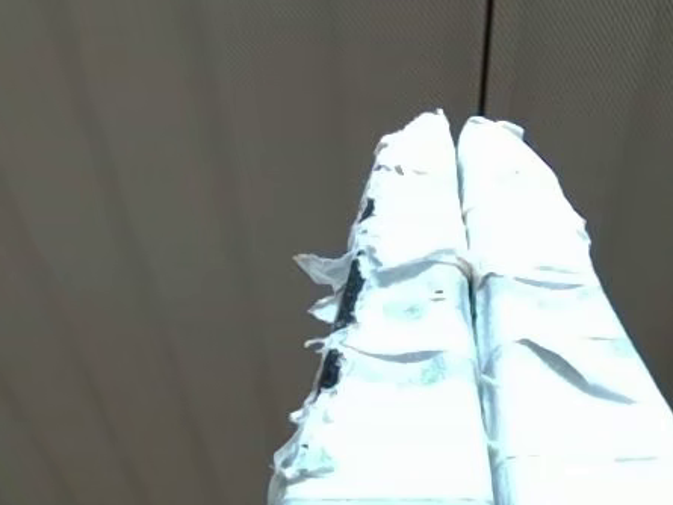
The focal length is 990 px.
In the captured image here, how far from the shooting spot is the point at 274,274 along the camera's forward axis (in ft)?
1.453

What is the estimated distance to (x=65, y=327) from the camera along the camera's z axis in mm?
480

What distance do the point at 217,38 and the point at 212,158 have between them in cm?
6.0

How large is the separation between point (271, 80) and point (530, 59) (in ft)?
0.299

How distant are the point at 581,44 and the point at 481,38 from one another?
0.113ft

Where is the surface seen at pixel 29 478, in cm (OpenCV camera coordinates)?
(-18.7, 13.8, 61.7)

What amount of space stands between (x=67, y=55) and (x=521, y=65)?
0.157 m

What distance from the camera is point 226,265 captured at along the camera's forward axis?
436mm

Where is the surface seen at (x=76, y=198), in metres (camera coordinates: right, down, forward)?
(-0.104, -0.022, 0.402)

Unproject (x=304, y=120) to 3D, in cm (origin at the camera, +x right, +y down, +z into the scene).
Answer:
(-1.1, -4.9, 36.4)

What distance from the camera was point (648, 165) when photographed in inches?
15.03

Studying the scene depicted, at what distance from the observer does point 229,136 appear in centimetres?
37.3

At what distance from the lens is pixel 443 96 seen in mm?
353

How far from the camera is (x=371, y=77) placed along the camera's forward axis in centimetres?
34.7

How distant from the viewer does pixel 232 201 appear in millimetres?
402

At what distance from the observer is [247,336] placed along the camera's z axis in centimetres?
48.4
